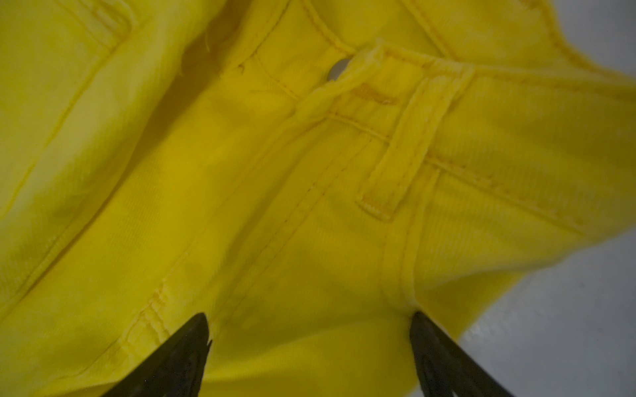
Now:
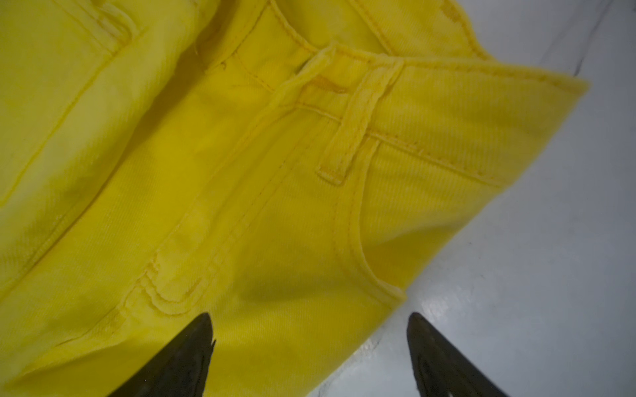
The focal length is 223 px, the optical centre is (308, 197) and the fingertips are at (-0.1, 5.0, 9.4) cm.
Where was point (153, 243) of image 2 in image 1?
[159, 271]
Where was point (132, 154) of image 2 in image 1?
[138, 165]
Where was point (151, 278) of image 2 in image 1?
[157, 311]
